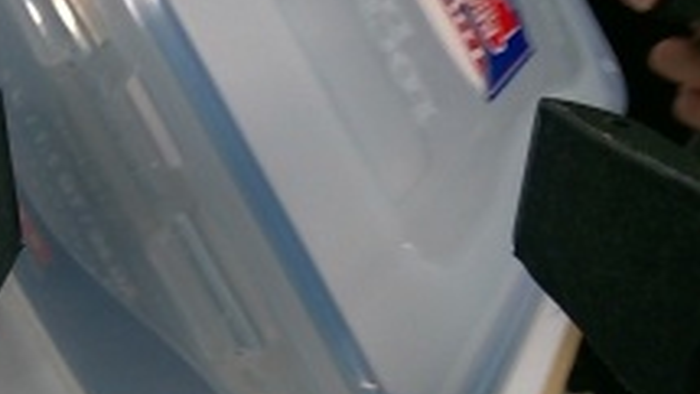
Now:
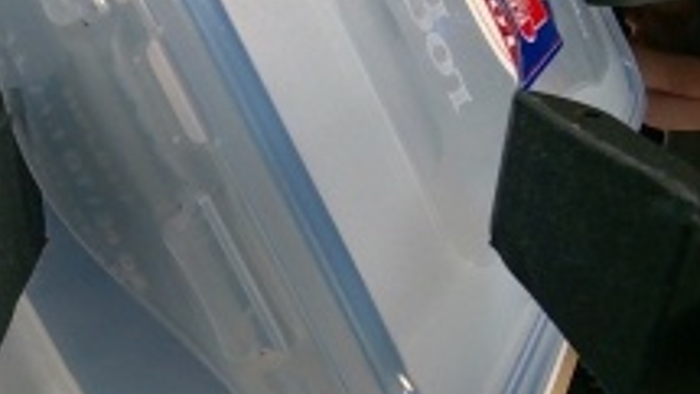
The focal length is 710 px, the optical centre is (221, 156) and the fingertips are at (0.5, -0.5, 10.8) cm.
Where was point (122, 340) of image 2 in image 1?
[120, 344]
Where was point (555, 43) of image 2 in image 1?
[524, 52]
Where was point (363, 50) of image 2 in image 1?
[324, 73]
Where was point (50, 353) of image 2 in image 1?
[54, 357]
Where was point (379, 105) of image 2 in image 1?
[339, 124]
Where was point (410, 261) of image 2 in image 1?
[375, 266]
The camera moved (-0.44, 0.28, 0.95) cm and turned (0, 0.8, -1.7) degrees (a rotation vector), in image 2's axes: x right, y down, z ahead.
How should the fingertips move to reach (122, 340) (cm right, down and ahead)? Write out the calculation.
In image 1: (120, 344)
Lens distortion: small
Without the rotation = (120, 344) rotated by (0, -0.8, 1.7) degrees = (104, 341)
Shift in x = 104 - 122 = -18 px
Pixels from centre = 104 - 221 = -117 px
Depth = (focal length * move right - pixels from centre * move ahead) / shift = (710 * (-0.44) - (-117) * 0.95) / (-18) = (-312.4 - (-111.15)) / (-18) = -201.25 / (-18) = 11.2 cm
Right of the camera = (x - centre x) * depth / focal length = (122 - 221) * 11.2 / 710 = -1.6 cm
Down from the camera = (y - centre y) * depth / focal length = (340 - 156) * 11.2 / 710 = 2.9 cm
From the fingertips = (right, down, depth) - fingertips = (-1.6, 2.9, 11.2) - (0.5, -0.5, 10.8) = (-2.1, 3.4, 0.4) cm
Would the fingertips close on that exact spot? no
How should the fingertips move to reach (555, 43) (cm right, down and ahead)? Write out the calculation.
In image 1: (524, 52)
Lens distortion: small
Without the rotation = (524, 52) rotated by (0, -0.8, 1.7) degrees = (515, 61)
Shift in x = 515 - 555 = -40 px
Pixels from centre = 515 - 221 = 294 px
Depth = (focal length * move right - pixels from centre * move ahead) / shift = (710 * (-0.44) - 294 * 0.95) / (-40) = (-312.4 - 279.3) / (-40) = -591.7 / (-40) = 14.8 cm
Right of the camera = (x - centre x) * depth / focal length = (555 - 221) * 14.8 / 710 = 7.0 cm
Down from the camera = (y - centre y) * depth / focal length = (43 - 156) * 14.8 / 710 = -2.4 cm
From the fingertips = (right, down, depth) - fingertips = (7.0, -2.4, 14.8) - (0.5, -0.5, 10.8) = (6.5, -1.9, 4.0) cm
Would the fingertips close on that exact spot? no
